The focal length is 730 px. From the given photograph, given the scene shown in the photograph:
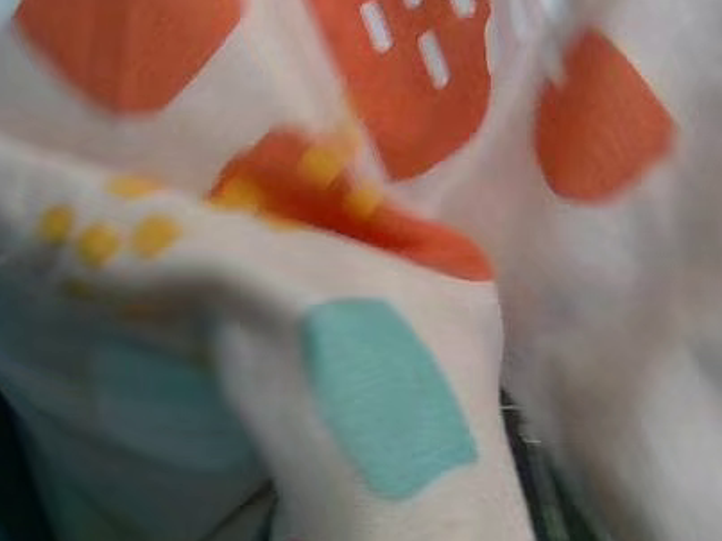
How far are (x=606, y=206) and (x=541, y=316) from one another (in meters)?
0.015

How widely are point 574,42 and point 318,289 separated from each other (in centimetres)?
4.9

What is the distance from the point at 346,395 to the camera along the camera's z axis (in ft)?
0.201

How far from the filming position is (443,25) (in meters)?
0.087

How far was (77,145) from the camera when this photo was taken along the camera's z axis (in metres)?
0.074

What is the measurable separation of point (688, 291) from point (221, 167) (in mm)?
53

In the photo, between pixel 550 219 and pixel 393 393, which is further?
pixel 550 219

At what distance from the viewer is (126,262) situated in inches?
2.64

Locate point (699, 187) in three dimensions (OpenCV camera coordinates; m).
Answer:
(0.039, -0.009, 0.083)

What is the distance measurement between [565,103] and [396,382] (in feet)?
0.146

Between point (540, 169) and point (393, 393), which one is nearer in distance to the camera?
point (393, 393)

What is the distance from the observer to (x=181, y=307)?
0.067 meters

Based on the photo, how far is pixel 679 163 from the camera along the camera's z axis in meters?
0.084

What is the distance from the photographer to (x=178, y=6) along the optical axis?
7.5 cm

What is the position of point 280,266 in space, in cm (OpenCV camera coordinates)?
(-0.7, 0.0, 6.6)

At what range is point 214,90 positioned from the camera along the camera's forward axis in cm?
7.4

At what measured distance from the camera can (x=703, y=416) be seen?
0.078 metres

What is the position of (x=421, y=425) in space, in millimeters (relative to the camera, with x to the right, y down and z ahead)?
(5, 13, 62)

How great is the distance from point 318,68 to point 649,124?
3.9 centimetres

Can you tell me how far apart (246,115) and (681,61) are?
0.052m

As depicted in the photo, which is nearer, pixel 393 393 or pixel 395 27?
pixel 393 393
